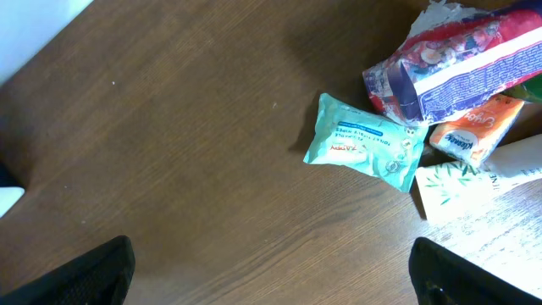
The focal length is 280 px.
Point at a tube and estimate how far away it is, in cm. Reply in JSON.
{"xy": [458, 185], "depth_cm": 29.4}
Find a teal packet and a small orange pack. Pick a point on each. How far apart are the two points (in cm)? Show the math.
Teal packet: at (362, 142), depth ≈ 30.4 cm
Small orange pack: at (467, 138), depth ≈ 28.0 cm
Difference in the image plane ≈ 10.2 cm
Depth difference = 30.4 − 28.0 = 2.4 cm
Total distance = √(difference in the image plane² + depth difference²) = √(10.2² + 2.4²) = 10.5 cm
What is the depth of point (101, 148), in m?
0.38
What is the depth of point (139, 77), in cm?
36.4
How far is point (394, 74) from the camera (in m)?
0.22
